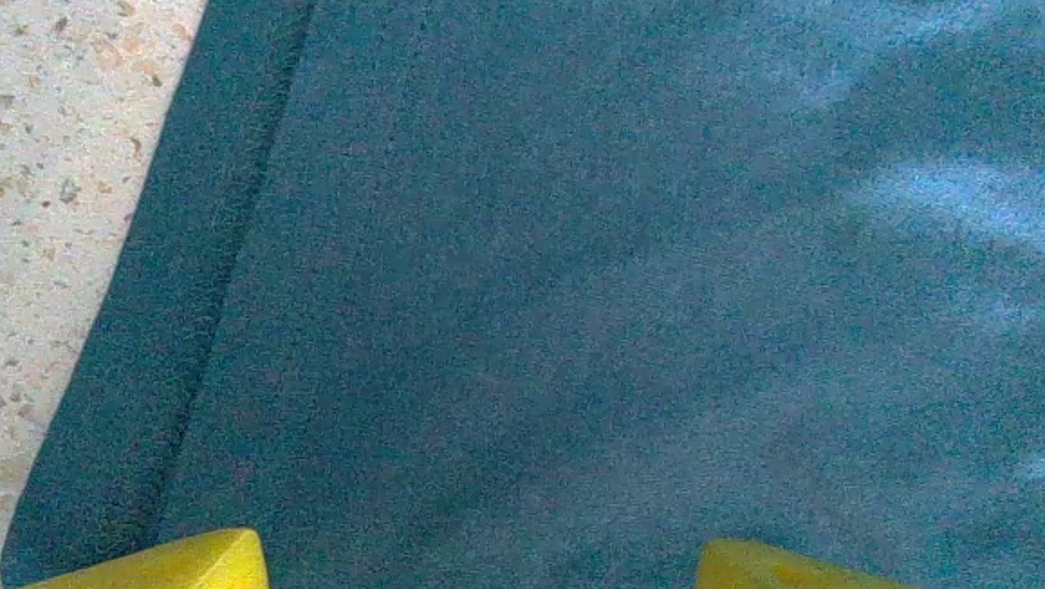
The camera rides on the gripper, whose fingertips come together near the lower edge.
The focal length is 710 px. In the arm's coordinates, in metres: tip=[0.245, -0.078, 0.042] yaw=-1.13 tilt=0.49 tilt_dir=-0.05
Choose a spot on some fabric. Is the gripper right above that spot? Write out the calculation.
Fabric: pixel (643, 239)
Spot straight below the gripper: (437, 502)
Offset right in the image ≈ 0.038 m
Offset up in the image ≈ 0.046 m
Image right, in the arm's axes = (cos(yaw), sin(yaw)) = (cos(-1.13), sin(-1.13)) = (0.427, -0.904)
Image up, in the arm's axes = (-sin(yaw), cos(yaw)) = (0.904, 0.427)
Move = offset right × image right + offset up × image up = 0.038 × (0.427, -0.904) + 0.046 × (0.904, 0.427) = (0.058, -0.015) m
Target = tip + move = (0.245, -0.078) + (0.058, -0.015) = (0.303, -0.093) m
Distance to move = √(0.058² + (-0.015)²) = 0.060 m
Lined up (within 0.02 m)? 0.060 ≥ 0.02, so no
